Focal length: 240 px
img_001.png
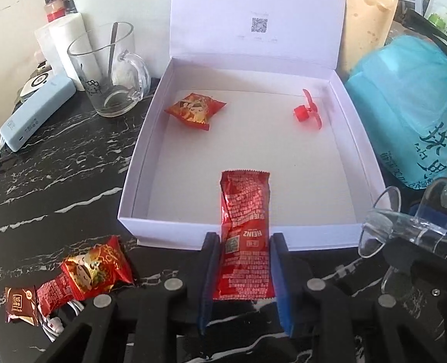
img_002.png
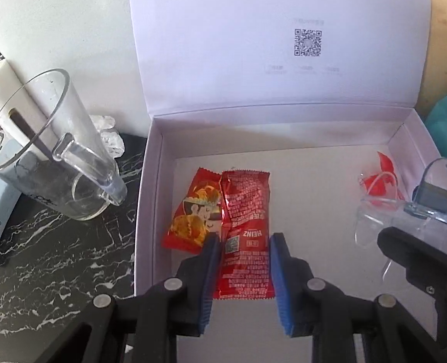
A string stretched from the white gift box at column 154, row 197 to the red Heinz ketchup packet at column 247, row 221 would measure 66 millimetres.
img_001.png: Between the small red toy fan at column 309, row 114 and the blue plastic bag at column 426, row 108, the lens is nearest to the blue plastic bag.
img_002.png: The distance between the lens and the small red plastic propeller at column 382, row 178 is 167 millimetres.
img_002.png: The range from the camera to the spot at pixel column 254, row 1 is 113 millimetres.
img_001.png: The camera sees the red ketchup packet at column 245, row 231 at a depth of 121 millimetres.
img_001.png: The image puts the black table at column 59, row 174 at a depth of 250 millimetres.
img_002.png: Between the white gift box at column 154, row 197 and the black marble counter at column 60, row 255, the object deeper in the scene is the black marble counter.
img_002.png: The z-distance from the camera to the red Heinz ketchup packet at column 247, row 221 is 128 millimetres.
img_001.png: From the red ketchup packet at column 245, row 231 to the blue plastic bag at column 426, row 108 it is 210 millimetres.
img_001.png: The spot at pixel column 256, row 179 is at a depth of 137 millimetres.
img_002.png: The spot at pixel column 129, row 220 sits 191 millimetres from the camera.
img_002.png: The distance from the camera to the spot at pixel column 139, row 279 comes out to 117 millimetres.
